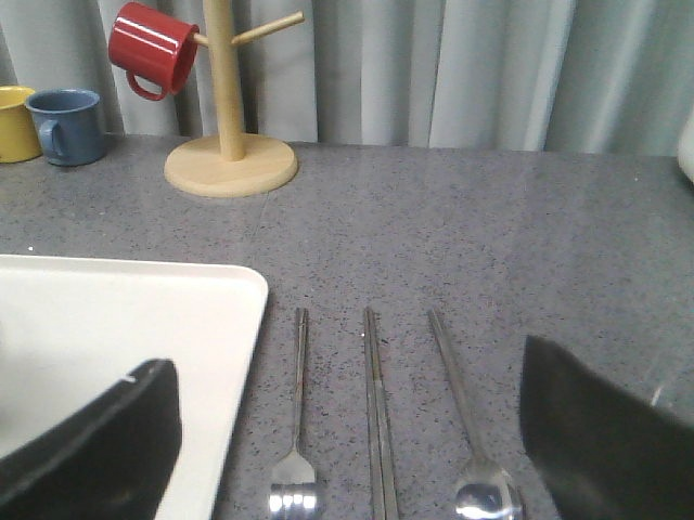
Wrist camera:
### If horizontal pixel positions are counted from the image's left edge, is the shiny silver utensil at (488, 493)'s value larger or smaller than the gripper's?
larger

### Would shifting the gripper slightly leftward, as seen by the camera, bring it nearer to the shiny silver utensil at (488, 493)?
no

